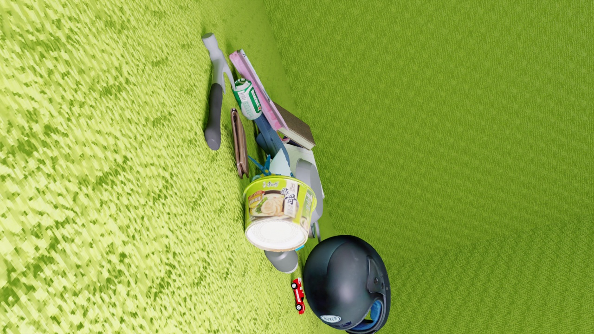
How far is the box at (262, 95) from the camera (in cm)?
110.9
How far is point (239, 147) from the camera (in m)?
0.851
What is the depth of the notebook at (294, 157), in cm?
135.2
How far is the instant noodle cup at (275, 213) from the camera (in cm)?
82.0
